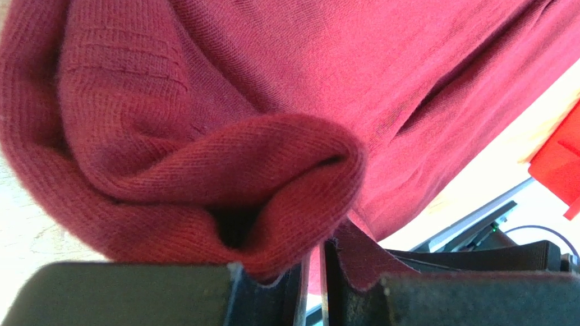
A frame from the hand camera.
Prompt: Does the cloth at x=220, y=77 lie left or right of the jaws?
Response: left

